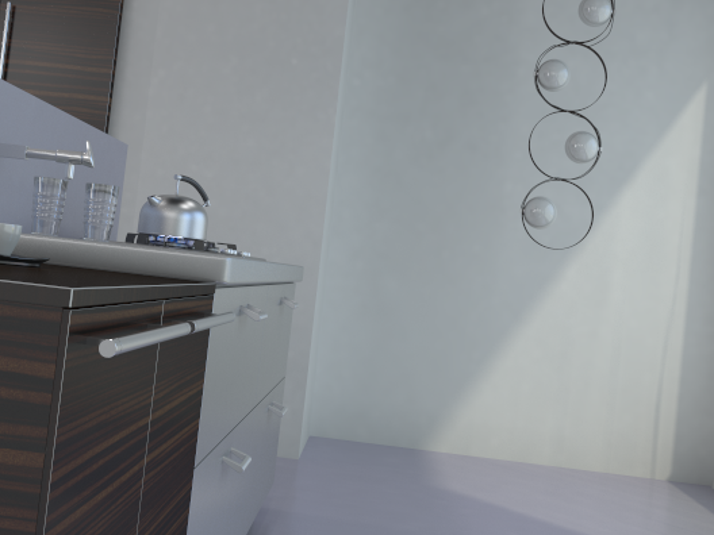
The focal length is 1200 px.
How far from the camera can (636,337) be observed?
656 centimetres

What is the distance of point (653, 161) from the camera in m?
6.57

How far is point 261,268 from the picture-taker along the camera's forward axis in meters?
2.95

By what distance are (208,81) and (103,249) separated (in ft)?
11.6

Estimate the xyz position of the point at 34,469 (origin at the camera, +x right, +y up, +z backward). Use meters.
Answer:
(-0.34, -0.21, -1.25)

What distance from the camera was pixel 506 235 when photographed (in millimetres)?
6581

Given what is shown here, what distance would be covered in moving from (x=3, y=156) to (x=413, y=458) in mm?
3662

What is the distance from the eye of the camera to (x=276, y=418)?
14.1 feet

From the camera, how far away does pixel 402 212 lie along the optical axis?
6594mm

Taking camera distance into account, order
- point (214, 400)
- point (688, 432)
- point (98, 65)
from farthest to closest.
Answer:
1. point (688, 432)
2. point (98, 65)
3. point (214, 400)

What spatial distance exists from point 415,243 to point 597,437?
1405mm

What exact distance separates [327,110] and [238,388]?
9.78 feet

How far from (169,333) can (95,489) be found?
0.23 metres

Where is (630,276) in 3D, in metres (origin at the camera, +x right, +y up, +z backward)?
(1.46, -0.04, -6.57)

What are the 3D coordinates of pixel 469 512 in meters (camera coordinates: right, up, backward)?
(0.45, -0.98, -4.93)

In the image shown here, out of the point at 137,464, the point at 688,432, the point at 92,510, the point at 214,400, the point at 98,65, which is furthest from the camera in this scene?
the point at 688,432

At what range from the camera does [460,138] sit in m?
6.59

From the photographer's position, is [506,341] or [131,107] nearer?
[131,107]

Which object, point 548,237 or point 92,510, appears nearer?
point 92,510

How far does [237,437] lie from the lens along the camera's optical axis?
10.0 ft

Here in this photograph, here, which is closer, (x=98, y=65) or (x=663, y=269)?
(x=98, y=65)

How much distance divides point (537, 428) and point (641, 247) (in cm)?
112

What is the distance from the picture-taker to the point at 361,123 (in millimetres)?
6604
